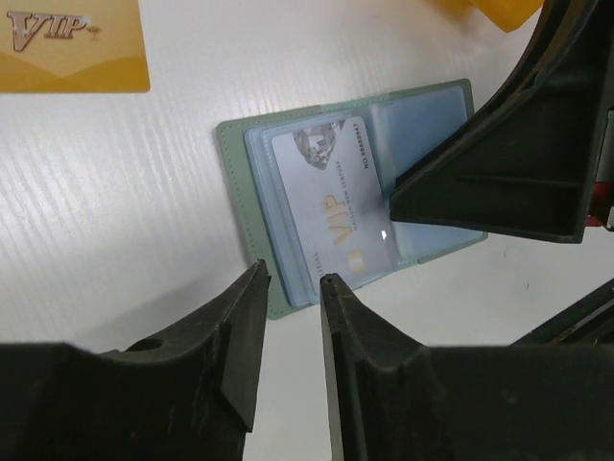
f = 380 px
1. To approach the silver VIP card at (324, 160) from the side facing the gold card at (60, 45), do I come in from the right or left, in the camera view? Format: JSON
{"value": "left"}
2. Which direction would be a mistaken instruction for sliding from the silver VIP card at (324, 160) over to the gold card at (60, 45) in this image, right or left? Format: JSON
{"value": "right"}
